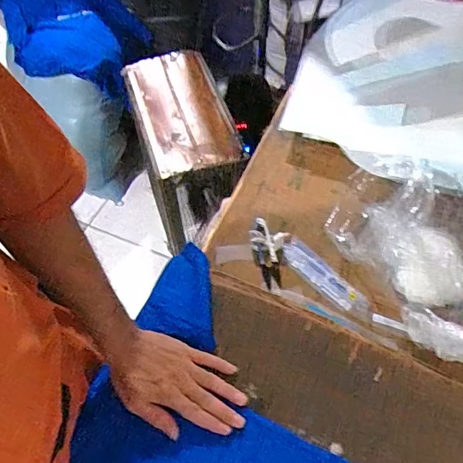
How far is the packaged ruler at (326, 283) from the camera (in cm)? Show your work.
Endpoints: (285, 244), (368, 318)
True size ≈ 17.4 cm
Size in the image = √((368 − 285)² + (318 − 244)²) = 111 px
Focal length ≈ 450 px
Distance from the camera = focal length × true size / size in the image = 450 × 17.4 / 111 = 70.5 cm
